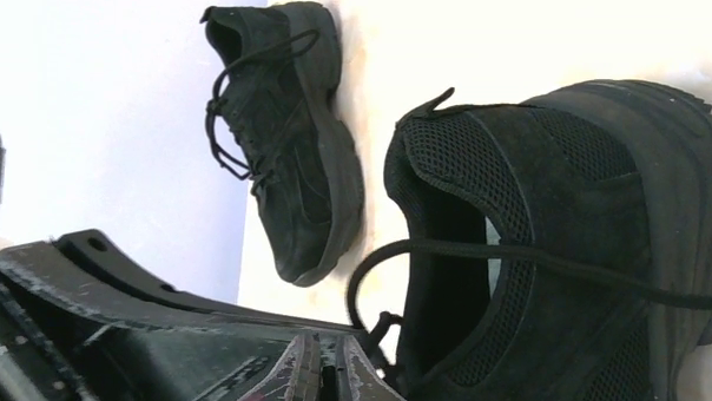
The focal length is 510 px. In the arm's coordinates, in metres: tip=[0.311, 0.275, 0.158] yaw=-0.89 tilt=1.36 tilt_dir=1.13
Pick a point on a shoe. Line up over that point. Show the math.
Shoe: at (275, 43)
Going straight down, the gripper lands at: (446, 348)
Offset right in the picture: about -0.239 m
Offset up in the picture: about 0.276 m
Picture right, in the arm's axes = (cos(yaw), sin(yaw)) = (cos(-0.89), sin(-0.89)) = (0.629, -0.777)
Picture up, in the arm's axes = (-sin(yaw), cos(yaw)) = (0.777, 0.629)
Move = offset right * picture right + offset up * picture up = -0.239 * (0.629, -0.777) + 0.276 * (0.777, 0.629) = (0.064, 0.359) m
Target = tip + move = (0.311, 0.275) + (0.064, 0.359) = (0.375, 0.634) m
Length of the move = sqrt(0.064^2 + 0.359^2) = 0.365 m
Lined up before moving (within 0.02 m)? 0.365 >= 0.02, so no
